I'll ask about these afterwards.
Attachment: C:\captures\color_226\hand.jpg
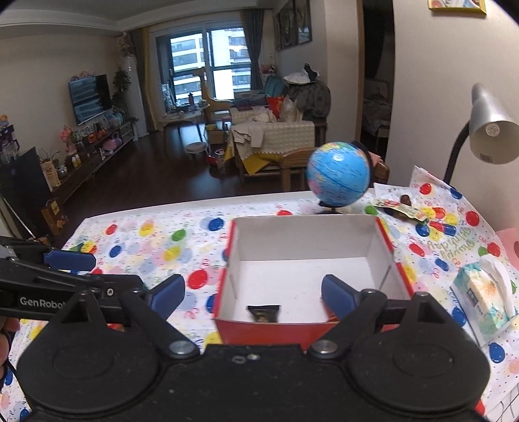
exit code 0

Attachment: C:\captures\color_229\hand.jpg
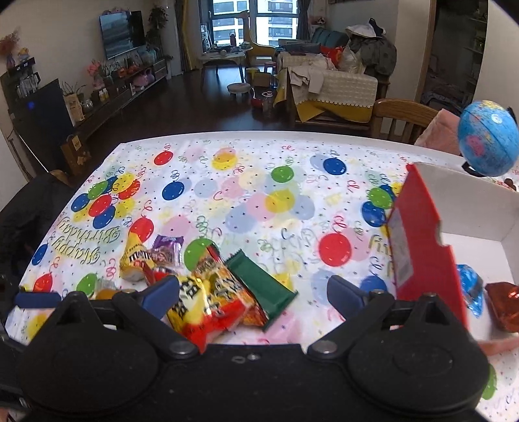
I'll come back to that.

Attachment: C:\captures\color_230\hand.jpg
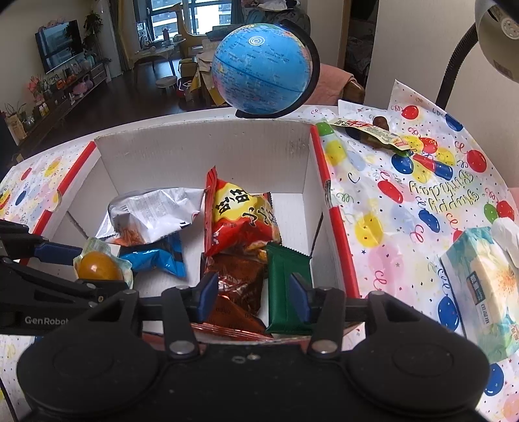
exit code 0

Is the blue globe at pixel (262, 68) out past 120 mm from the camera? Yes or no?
Yes

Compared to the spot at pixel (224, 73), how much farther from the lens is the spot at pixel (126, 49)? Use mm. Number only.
2968

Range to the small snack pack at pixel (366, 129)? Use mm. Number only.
386

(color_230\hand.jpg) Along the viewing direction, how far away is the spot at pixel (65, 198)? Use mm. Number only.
205

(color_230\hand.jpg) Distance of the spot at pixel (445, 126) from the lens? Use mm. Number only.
337

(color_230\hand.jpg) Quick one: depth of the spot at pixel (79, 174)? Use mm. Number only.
227

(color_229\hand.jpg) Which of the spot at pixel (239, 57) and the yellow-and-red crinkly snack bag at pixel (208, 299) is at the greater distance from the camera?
spot at pixel (239, 57)

